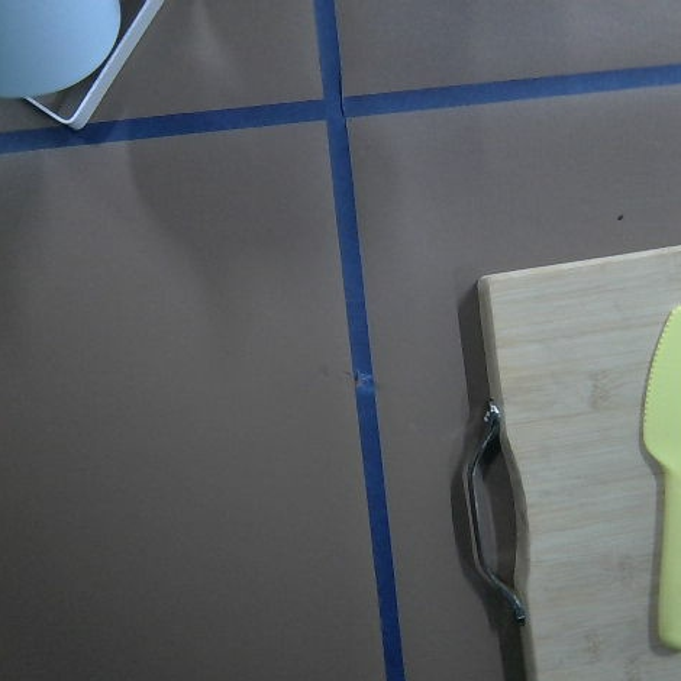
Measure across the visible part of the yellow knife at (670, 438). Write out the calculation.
Physical size ≈ 17.0 cm
Edges: (666, 318), (677, 650)
Size in pixels = √((677 - 666)² + (650 - 318)²) = 332 px
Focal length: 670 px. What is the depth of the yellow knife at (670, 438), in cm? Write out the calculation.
Distance = focal length × physical size / size in pixels = 670 × 17.0 / 332 = 34.3 cm
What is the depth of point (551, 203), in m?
0.33
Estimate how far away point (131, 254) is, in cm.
32.8
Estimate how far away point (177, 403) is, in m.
0.34
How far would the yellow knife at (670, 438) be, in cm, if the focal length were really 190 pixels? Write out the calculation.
Distance = focal length × physical size / size in pixels = 190 × 17.0 / 332 = 9.7 cm
